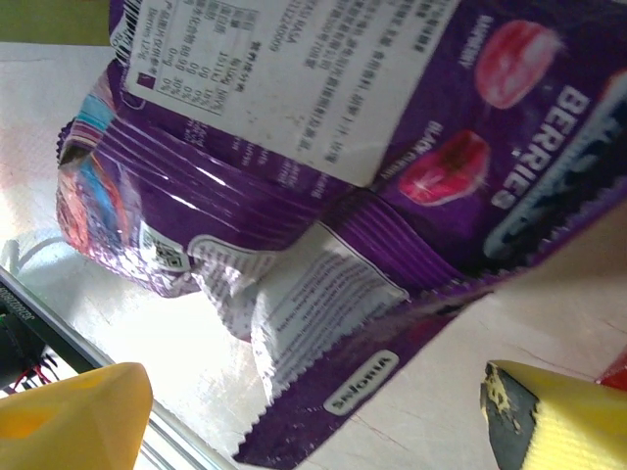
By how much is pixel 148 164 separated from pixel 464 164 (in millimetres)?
61

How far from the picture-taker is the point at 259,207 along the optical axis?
0.07 m

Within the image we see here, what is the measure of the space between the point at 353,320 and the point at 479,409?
0.06m

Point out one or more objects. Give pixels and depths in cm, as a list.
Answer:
- purple packet (323, 147): 6.8 cm

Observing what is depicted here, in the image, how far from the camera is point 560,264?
9.5 cm

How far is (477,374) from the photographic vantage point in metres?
0.12

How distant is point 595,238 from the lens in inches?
3.52

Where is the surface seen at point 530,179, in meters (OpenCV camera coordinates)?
(0.040, -0.010, 0.069)

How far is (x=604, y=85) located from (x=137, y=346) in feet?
0.78

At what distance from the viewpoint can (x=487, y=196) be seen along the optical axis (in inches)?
2.75

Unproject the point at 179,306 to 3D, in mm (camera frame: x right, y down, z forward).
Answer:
(-63, 34, 187)

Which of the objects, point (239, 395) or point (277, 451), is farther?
point (239, 395)

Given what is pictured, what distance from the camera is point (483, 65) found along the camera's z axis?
6.5cm

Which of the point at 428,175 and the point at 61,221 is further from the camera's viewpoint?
the point at 61,221

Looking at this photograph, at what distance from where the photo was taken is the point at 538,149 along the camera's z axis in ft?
0.22

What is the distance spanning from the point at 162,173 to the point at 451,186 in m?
0.06

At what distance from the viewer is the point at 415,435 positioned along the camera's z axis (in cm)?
13.6

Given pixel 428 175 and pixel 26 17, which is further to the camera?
pixel 26 17
